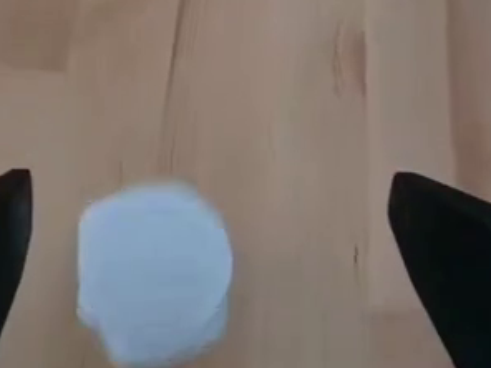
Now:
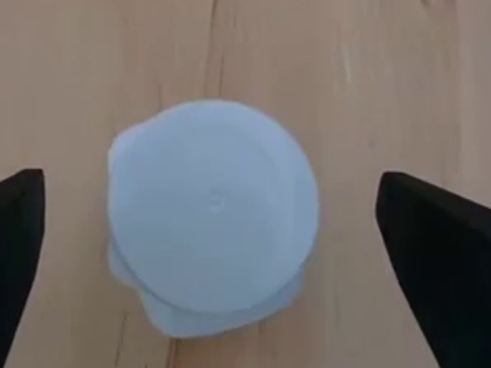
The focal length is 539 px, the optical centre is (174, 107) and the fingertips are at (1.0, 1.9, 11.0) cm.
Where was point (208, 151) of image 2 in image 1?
[155, 228]
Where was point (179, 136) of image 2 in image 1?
[132, 216]
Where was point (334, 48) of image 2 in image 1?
[266, 131]
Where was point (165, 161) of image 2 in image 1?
[124, 235]
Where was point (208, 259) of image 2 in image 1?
[152, 304]
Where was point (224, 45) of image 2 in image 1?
[175, 129]
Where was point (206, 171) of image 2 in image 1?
[153, 242]
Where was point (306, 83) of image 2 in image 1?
[242, 161]
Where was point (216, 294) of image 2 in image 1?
[158, 328]
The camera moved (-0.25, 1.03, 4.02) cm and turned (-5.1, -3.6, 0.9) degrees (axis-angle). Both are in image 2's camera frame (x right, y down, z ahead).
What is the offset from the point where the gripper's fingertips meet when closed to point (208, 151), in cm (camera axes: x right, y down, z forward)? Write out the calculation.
In image 1: (155, 228)
Lens distortion: small
With the camera's turn undone = (155, 228) rotated by (5.1, 3.6, -0.9) degrees = (190, 178)
Shift in y = 178 − 151 = 27 px
Pixels from centre = 178 − 107 = 71 px
Depth = (focal length × move down − pixels from centre × move ahead) ÷ shift = (539 × 1.03 − 71 × 4.02) ÷ 27 = (555.17 − 285.42) ÷ 27 = 269.75 ÷ 27 = 10.0 cm
Right of the camera = (x − centre x) × depth ÷ focal length = (208 − 174) × 10.0 ÷ 539 = 0.6 cm
Down from the camera = (y − centre y) × depth ÷ focal length = (151 − 107) × 10.0 ÷ 539 = 0.8 cm
From the fingertips = (right, down, depth) − fingertips = (0.6, 0.8, 10.0) − (1.0, 1.9, 11.0) = (-0.4, -1.1, -1.0) cm
Between the fingers? maybe
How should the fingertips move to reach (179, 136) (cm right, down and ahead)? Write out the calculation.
In image 1: (132, 216)
Lens distortion: small
With the camera's turn undone = (132, 216) rotated by (5.1, 3.6, -0.9) degrees = (168, 167)
Shift in y = 167 − 136 = 31 px
Pixels from centre = 167 − 107 = 60 px
Depth = (focal length × move down − pixels from centre × move ahead) ÷ shift = (539 × 1.03 − 60 × 4.02) ÷ 31 = (555.17 − 241.2) ÷ 31 = 313.97 ÷ 31 = 10.1 cm
Right of the camera = (x − centre x) × depth ÷ focal length = (179 − 174) × 10.1 ÷ 539 = 0.1 cm
Down from the camera = (y − centre y) × depth ÷ focal length = (136 − 107) × 10.1 ÷ 539 = 0.5 cm
From the fingertips = (right, down, depth) − fingertips = (0.1, 0.5, 10.1) − (1.0, 1.9, 11.0) = (-0.9, -1.4, -0.9) cm
Between the fingers? maybe
